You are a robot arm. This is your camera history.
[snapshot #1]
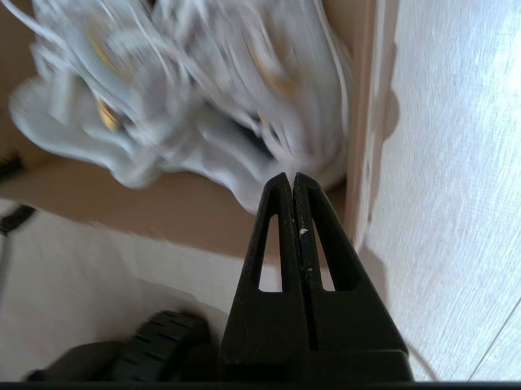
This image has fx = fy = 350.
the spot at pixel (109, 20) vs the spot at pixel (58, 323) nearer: the spot at pixel (109, 20)
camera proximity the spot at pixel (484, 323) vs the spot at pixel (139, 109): the spot at pixel (139, 109)
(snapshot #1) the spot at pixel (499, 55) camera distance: 9 inches
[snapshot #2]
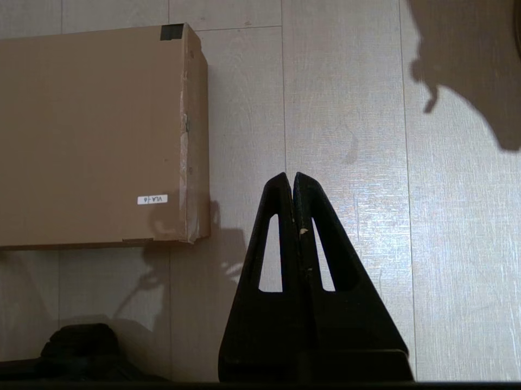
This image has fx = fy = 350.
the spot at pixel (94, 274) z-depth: 26 inches
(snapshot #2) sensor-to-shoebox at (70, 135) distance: 20 inches
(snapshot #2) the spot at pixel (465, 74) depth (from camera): 26 inches
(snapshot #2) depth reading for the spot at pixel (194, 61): 23 inches
